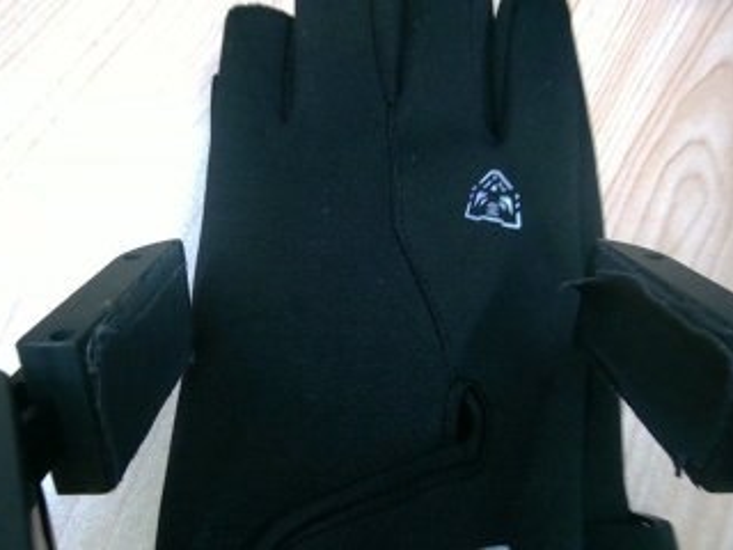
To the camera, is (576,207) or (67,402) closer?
(67,402)

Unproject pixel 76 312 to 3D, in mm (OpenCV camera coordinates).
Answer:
(-43, 6, 72)

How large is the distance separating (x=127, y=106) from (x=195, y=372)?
0.287ft

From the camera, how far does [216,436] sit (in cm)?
10.4

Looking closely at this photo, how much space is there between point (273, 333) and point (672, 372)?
0.08 metres

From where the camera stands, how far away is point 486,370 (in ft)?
0.38

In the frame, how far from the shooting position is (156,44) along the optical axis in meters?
0.15

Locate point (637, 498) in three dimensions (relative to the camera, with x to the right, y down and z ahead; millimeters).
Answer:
(63, 52, 117)

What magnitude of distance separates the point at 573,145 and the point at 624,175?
0.02 meters

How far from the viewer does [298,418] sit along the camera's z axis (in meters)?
0.11

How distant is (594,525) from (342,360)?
0.07 meters

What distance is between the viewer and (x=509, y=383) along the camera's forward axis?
0.381 ft

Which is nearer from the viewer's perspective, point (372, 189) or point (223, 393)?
point (223, 393)

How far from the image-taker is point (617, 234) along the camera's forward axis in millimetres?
146

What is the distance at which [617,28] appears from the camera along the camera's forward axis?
17.7 cm

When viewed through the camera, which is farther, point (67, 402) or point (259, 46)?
point (259, 46)

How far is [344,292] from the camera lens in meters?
0.12
